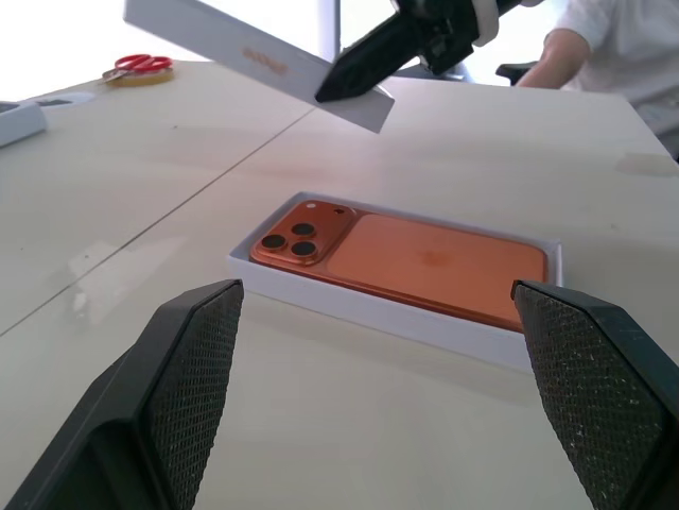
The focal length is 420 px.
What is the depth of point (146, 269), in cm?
26.2
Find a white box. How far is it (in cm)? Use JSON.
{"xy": [189, 23], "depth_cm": 23.0}
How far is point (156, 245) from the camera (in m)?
0.283
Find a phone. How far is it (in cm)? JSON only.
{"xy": [444, 270], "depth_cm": 22.0}
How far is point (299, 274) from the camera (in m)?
0.226
